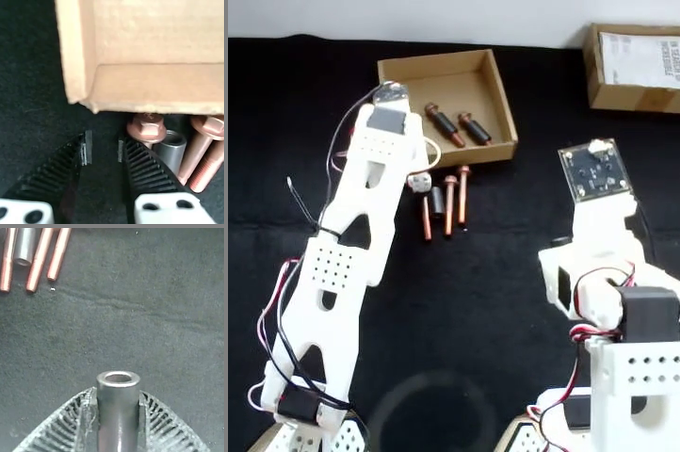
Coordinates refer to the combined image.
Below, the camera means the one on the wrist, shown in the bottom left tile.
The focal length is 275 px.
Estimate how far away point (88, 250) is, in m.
0.286
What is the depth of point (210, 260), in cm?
29.5
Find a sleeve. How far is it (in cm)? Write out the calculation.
Position in the image: (118, 403)
Edges: (99, 416), (138, 416)
Apparent size = 138 − 99 = 39 px
Physical size ≈ 1.8 cm
Distance from the camera = focal length × physical size / apparent size = 275 × 1.8 / 39 = 12.7 cm
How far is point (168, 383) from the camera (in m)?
0.272
